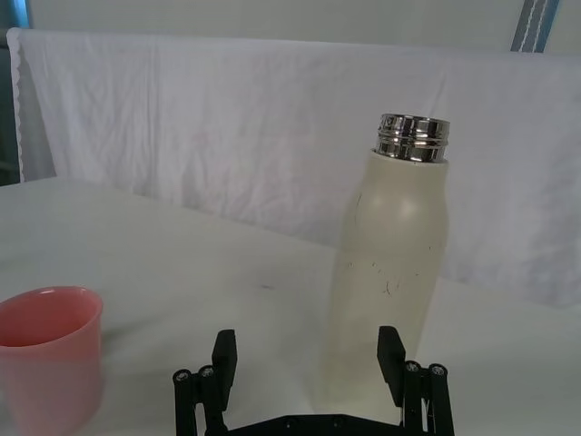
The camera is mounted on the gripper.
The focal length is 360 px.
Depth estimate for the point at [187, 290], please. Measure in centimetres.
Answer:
43.0 centimetres, roughly.
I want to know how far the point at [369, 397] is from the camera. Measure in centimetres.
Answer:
Its depth is about 24.1 centimetres.
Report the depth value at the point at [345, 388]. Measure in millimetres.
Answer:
It's about 247 millimetres away.
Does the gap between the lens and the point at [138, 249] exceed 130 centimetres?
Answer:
nope
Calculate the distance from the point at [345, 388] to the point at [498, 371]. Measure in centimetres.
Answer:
Close to 19.1 centimetres.
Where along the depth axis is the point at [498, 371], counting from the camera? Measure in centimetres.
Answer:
It's 34.3 centimetres away.
